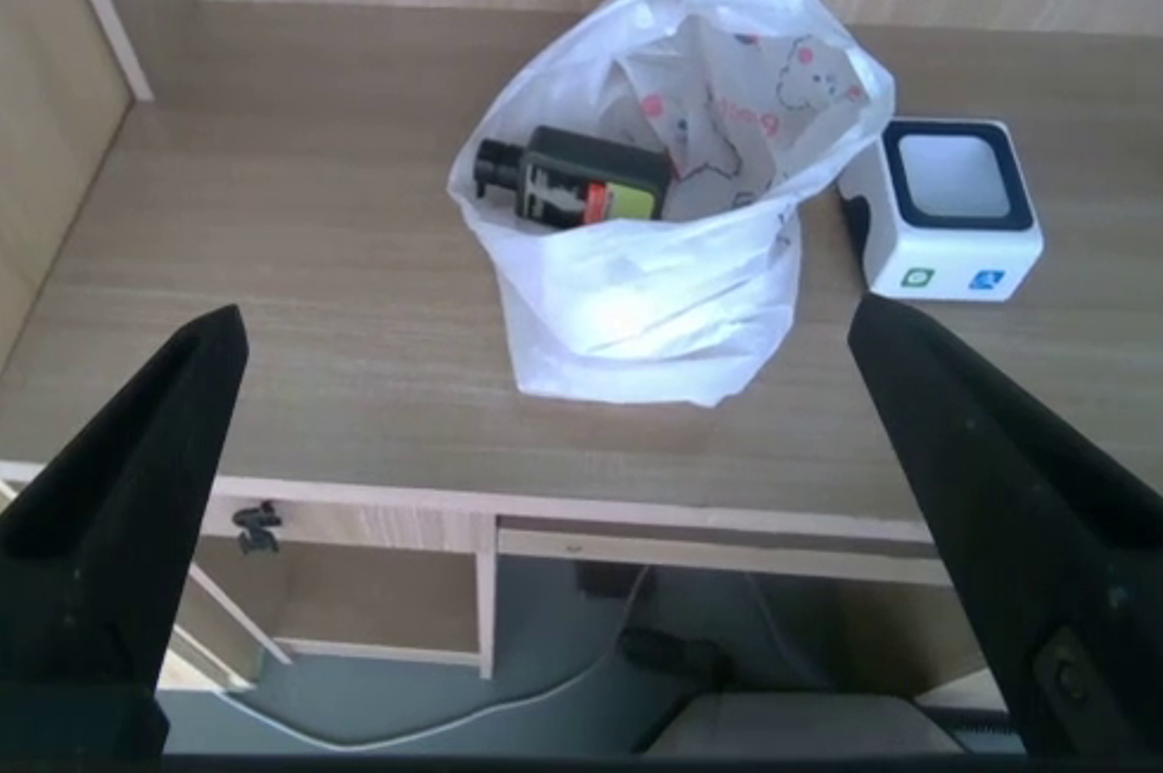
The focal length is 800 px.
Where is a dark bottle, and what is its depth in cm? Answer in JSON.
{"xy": [580, 179], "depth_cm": 50.1}
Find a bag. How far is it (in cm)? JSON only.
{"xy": [713, 69], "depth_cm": 57.6}
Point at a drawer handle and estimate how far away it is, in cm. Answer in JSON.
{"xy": [252, 520], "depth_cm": 47.9}
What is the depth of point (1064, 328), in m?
0.502
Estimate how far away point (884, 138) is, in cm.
50.4
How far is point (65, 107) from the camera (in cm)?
53.7
